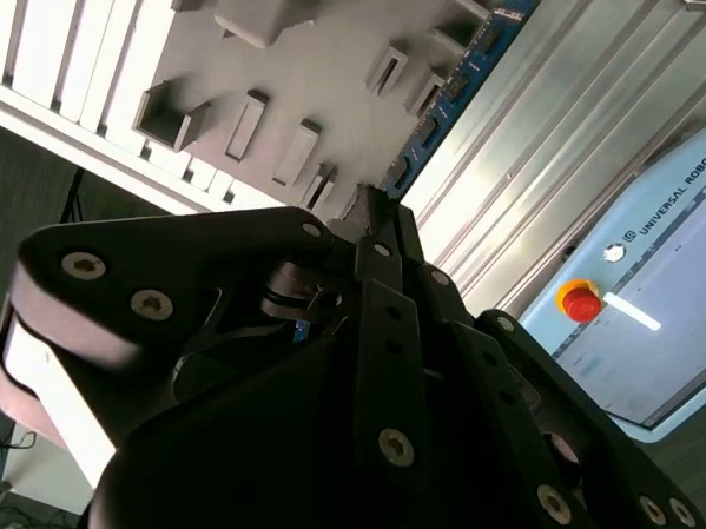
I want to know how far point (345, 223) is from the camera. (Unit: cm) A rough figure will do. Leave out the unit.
14
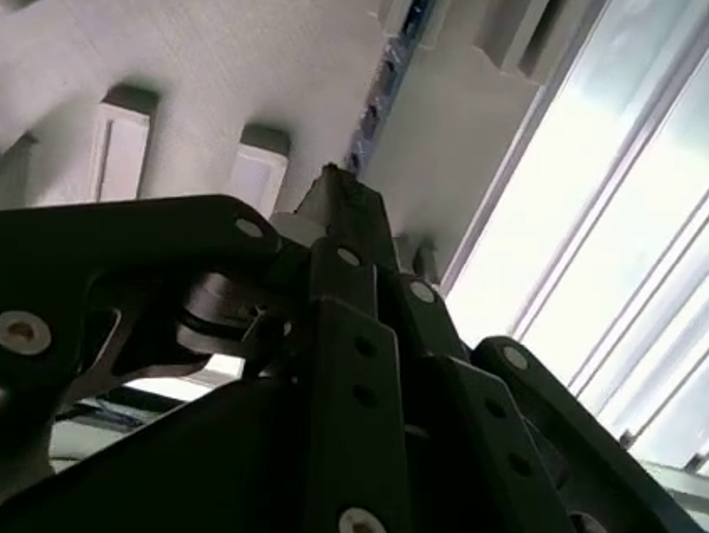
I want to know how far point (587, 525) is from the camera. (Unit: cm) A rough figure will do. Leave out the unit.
10
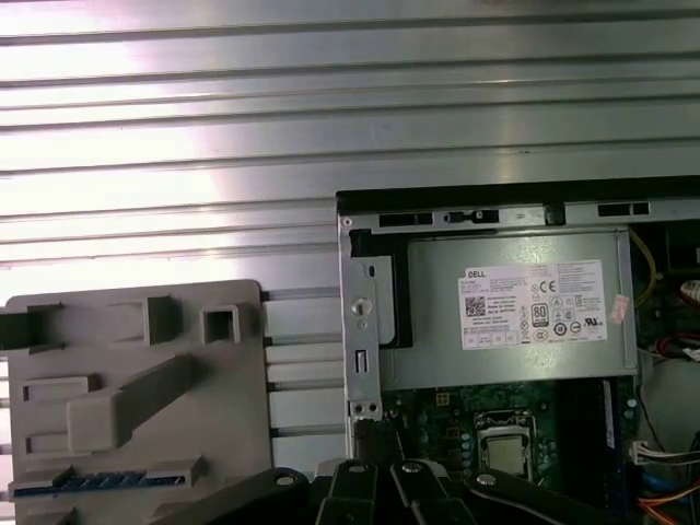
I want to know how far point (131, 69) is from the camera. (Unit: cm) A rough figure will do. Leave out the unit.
38
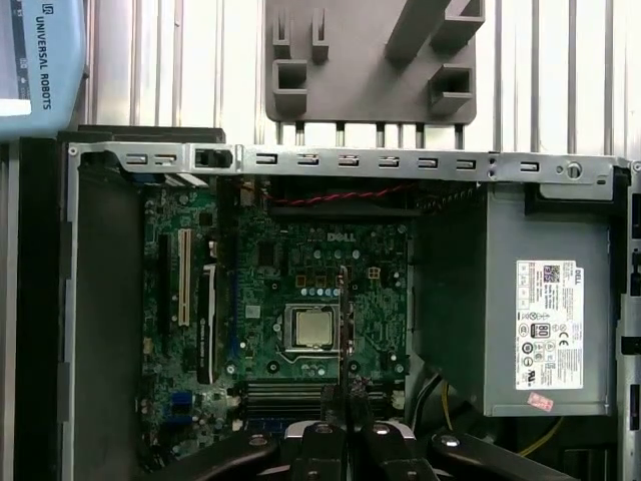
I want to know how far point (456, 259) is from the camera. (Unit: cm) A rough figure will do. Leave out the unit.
28
